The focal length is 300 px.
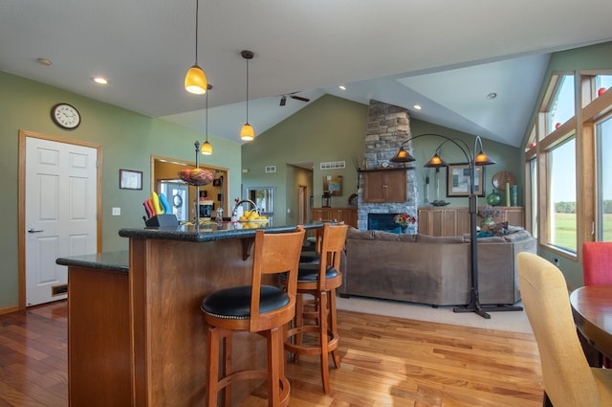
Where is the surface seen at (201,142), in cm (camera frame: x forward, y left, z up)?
(591, 205, 120)

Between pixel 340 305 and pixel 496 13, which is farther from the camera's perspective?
pixel 340 305

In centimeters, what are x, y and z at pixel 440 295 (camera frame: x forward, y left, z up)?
(337, -150, -102)

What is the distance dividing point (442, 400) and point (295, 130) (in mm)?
8495

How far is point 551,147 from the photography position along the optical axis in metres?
4.93

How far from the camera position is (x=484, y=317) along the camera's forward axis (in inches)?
122

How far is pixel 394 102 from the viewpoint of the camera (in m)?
7.11

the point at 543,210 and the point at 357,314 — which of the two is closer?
the point at 357,314

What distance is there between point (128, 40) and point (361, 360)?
3269 mm

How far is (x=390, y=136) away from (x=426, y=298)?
4967 mm

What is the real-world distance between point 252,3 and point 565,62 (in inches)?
173

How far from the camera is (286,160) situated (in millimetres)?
9586

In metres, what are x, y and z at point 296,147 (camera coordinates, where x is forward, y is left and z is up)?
(9.47, 0.28, 1.73)

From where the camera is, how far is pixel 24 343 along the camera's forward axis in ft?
8.26

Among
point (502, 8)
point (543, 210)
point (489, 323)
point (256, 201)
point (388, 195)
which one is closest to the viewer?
point (502, 8)

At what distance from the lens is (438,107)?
245 inches

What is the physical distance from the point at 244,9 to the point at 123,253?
188 centimetres

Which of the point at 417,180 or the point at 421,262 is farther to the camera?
the point at 417,180

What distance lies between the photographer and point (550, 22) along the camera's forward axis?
7.91ft

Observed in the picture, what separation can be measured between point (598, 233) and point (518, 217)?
3229mm

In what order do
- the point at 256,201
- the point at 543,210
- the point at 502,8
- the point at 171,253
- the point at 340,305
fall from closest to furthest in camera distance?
1. the point at 171,253
2. the point at 502,8
3. the point at 340,305
4. the point at 543,210
5. the point at 256,201

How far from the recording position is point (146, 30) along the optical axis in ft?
8.19

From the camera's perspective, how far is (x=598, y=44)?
341cm
